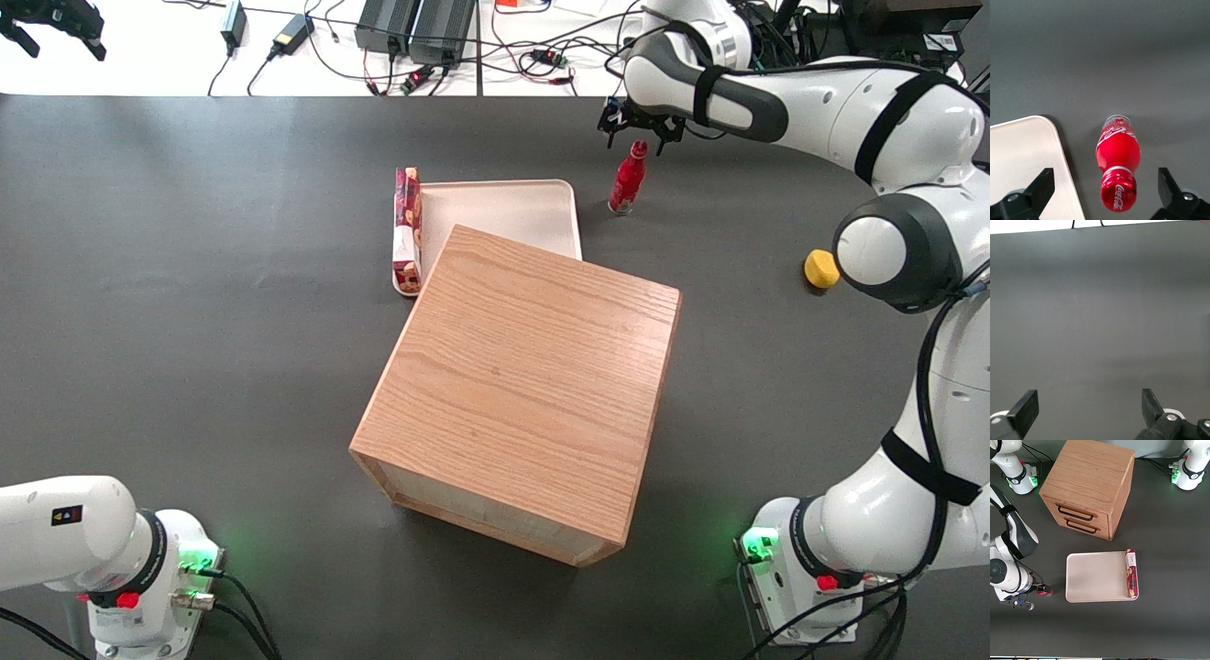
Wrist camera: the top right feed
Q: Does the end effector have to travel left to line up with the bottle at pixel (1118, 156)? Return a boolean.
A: false
